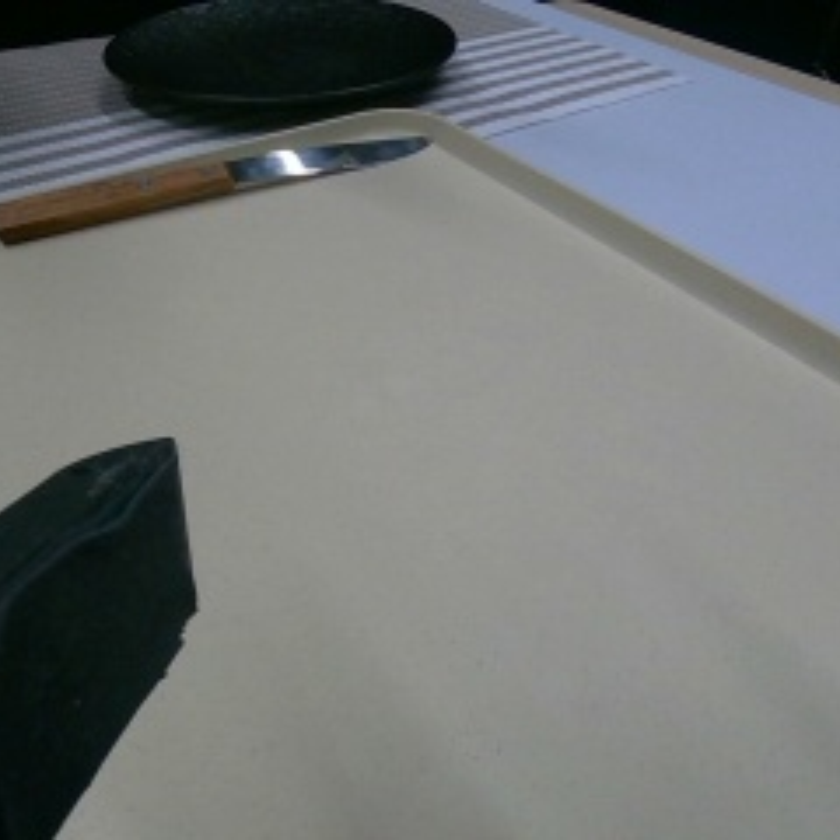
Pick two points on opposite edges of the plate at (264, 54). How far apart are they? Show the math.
Actual span ≈ 20.5 cm
Edge pixels: (106, 54), (449, 54)
Span in pixels = 449 − 106 = 343 px
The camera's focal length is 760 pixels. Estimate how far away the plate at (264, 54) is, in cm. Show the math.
Distance from the camera = focal length × actual span / span in pixels = 760 × 20.5 / 343 = 45.4 cm
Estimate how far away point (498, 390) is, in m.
0.25
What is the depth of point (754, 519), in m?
0.21
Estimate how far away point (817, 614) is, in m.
0.19
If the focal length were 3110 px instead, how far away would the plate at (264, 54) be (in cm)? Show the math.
Distance from the camera = focal length × actual span / span in pixels = 3110 × 20.5 / 343 = 185.9 cm
